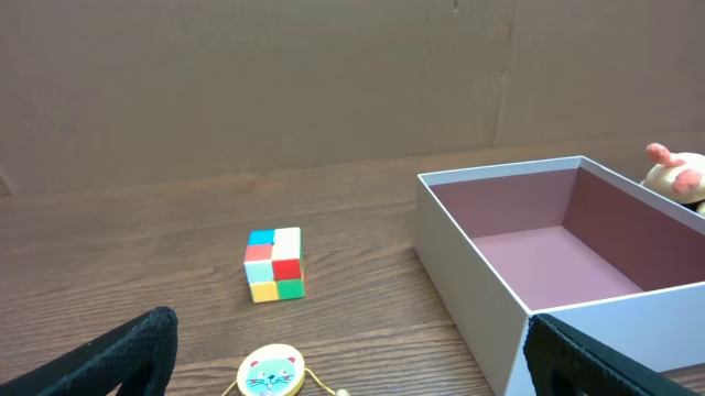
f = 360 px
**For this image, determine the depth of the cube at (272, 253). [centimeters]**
32.2

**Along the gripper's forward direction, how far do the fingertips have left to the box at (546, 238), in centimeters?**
27.9

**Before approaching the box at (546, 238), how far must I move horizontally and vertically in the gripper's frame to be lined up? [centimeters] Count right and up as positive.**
[22.3, -14.9]

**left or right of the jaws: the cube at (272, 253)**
left

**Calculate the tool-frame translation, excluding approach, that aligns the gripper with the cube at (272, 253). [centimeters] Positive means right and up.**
[-7.2, -11.4]

